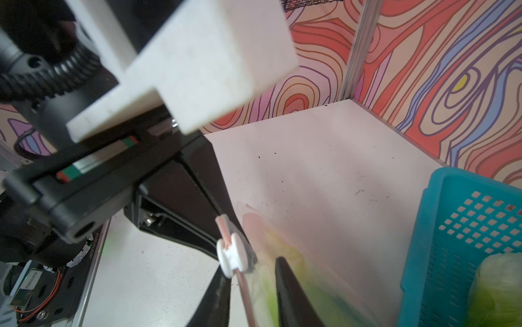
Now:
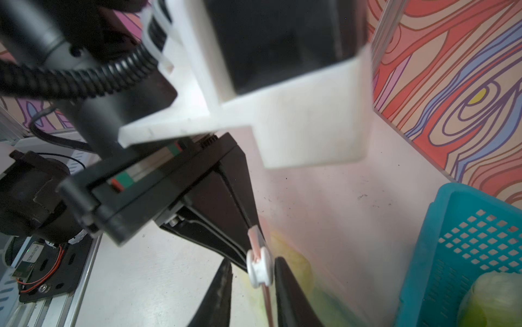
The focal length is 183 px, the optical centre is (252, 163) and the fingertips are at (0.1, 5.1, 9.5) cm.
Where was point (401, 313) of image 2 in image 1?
[404, 303]
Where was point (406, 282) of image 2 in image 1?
[406, 270]
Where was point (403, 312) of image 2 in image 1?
[405, 302]
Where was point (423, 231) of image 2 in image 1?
[419, 218]
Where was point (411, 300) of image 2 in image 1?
[412, 288]
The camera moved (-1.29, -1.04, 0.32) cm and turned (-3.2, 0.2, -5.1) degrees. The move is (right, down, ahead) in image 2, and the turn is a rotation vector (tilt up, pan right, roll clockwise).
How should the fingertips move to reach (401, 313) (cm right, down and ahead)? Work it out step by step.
In image 1: (404, 303)
Lens distortion: small
Without the rotation = (404, 303) rotated by (3.2, -0.2, 5.1) degrees = (385, 299)
Parallax in x = 385 - 401 = -16 px
Pixels from centre = 385 - 252 = 133 px
Depth = (focal length * move right - pixels from centre * move ahead) / parallax = (183 * (-1.29) - 133 * 0.32) / (-16) = (-236.07 - 42.56) / (-16) = -278.63 / (-16) = 17.4 cm
Right of the camera: about 14.3 cm
Down from the camera: about 13.4 cm
Offset = (right, down, depth) - fingertips = (14.3, 13.4, 17.4) - (0.1, 5.1, 9.5) = (14.2, 8.3, 7.9) cm
Would the fingertips close on that exact spot? no
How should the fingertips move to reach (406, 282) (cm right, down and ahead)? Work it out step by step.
In image 1: (406, 270)
Lens distortion: small
Without the rotation = (406, 270) rotated by (3.2, -0.2, 5.1) degrees = (391, 269)
Parallax in x = 391 - 406 = -15 px
Pixels from centre = 391 - 252 = 139 px
Depth = (focal length * move right - pixels from centre * move ahead) / parallax = (183 * (-1.29) - 139 * 0.32) / (-15) = (-236.07 - 44.48) / (-15) = -280.55 / (-15) = 18.7 cm
Right of the camera: about 15.9 cm
Down from the camera: about 11.4 cm
Offset = (right, down, depth) - fingertips = (15.9, 11.4, 18.7) - (0.1, 5.1, 9.5) = (15.8, 6.3, 9.2) cm
Would the fingertips close on that exact spot? no
